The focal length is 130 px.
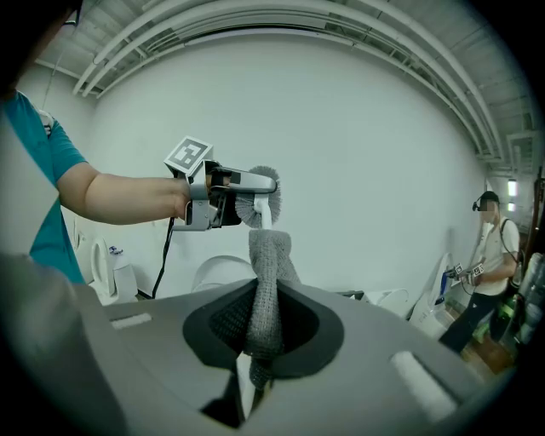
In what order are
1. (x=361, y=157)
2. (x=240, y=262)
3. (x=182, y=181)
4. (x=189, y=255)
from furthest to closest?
1. (x=189, y=255)
2. (x=361, y=157)
3. (x=240, y=262)
4. (x=182, y=181)

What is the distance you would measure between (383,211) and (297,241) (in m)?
0.582

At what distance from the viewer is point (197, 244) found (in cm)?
73.5

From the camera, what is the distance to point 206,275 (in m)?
0.502

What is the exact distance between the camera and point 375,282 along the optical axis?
0.704 metres

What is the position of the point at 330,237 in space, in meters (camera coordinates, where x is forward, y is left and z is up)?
(0.682, -0.339, -0.126)

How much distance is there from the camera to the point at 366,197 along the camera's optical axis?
25.60 inches

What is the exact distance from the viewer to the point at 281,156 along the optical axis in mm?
638

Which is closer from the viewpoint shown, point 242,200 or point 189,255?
point 242,200

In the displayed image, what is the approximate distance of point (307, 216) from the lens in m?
0.672

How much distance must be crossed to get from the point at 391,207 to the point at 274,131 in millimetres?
851

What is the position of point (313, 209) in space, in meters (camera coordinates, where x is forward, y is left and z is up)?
(0.667, -0.230, 0.031)

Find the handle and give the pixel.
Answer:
(263, 217)

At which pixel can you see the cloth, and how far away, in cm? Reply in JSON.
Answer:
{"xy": [266, 290], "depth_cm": 9.1}

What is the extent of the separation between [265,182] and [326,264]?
685mm

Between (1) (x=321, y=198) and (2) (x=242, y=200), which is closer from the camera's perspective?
(2) (x=242, y=200)

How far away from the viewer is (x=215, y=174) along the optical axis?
0.198m

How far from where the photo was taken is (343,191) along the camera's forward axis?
651mm

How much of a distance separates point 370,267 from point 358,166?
65.2 cm
